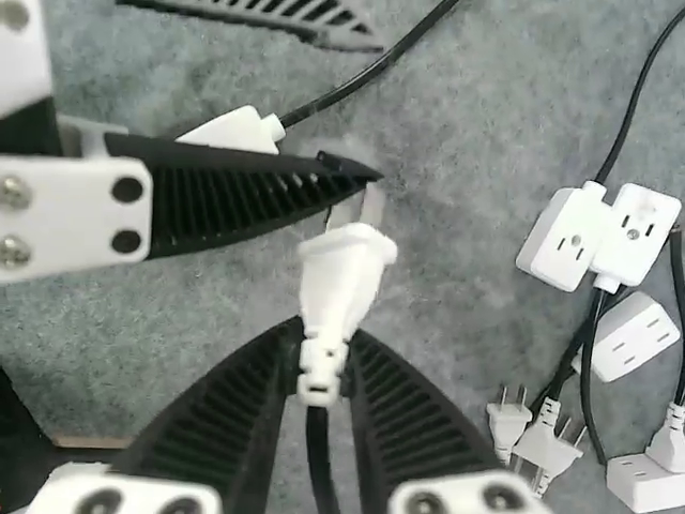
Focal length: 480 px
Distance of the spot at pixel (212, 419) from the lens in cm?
8.8 centimetres
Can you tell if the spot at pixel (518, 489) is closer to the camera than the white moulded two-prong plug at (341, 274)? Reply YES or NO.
YES
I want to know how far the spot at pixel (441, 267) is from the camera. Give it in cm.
25.9 centimetres
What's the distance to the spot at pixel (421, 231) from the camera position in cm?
25.3 centimetres
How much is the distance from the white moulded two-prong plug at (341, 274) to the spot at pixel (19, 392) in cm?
21.9 centimetres
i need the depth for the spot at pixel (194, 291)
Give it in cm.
24.3 centimetres
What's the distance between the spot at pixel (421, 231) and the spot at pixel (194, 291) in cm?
12.0 centimetres
